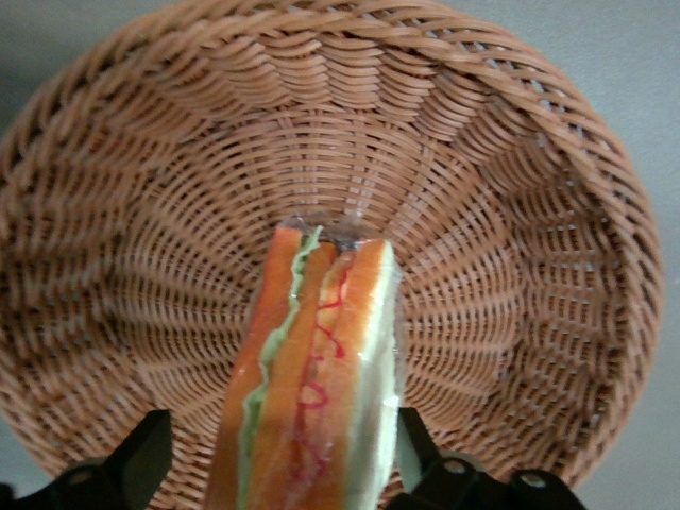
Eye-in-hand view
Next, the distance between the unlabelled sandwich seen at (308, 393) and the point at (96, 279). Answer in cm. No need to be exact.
14
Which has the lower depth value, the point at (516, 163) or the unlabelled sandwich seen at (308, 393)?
unlabelled sandwich seen at (308, 393)
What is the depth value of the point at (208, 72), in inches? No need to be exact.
6
